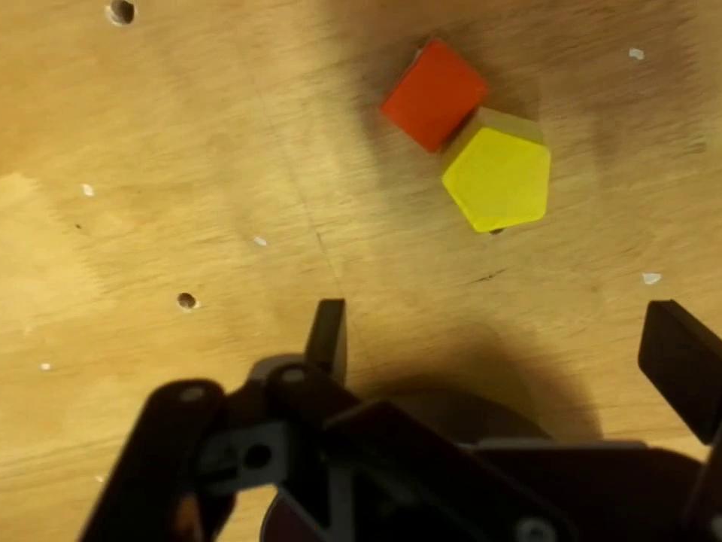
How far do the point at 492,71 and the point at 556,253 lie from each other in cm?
8.6

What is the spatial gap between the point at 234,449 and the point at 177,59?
0.179 meters

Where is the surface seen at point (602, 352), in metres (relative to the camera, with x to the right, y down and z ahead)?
(0.120, 0.041, 0.266)

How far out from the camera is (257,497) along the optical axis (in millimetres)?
353

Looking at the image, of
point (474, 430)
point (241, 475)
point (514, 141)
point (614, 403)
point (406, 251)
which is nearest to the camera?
point (241, 475)

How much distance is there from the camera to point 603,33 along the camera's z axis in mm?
202

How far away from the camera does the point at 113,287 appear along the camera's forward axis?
0.959 ft

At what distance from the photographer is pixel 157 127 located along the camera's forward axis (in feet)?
0.813

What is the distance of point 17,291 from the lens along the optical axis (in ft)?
0.995

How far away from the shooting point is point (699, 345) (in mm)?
126

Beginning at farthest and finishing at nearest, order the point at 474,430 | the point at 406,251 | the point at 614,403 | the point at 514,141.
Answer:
the point at 614,403 > the point at 406,251 > the point at 474,430 > the point at 514,141

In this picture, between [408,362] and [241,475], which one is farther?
[408,362]

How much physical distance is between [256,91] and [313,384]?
0.159m

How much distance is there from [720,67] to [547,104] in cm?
6.5

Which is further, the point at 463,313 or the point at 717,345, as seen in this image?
the point at 463,313

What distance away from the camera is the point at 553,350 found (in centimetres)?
26.9

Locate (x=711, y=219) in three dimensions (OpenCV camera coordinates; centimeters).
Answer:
(15.1, -2.2, 22.7)

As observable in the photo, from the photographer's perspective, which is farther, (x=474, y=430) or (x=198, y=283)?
(x=198, y=283)

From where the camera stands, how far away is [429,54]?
199 millimetres

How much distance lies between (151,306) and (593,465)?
0.253 meters

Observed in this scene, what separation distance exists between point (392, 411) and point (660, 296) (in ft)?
0.666

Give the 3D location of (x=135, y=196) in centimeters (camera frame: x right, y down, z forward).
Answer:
(-10.4, -3.5, 26.5)

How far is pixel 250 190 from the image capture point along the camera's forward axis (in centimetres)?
25.5
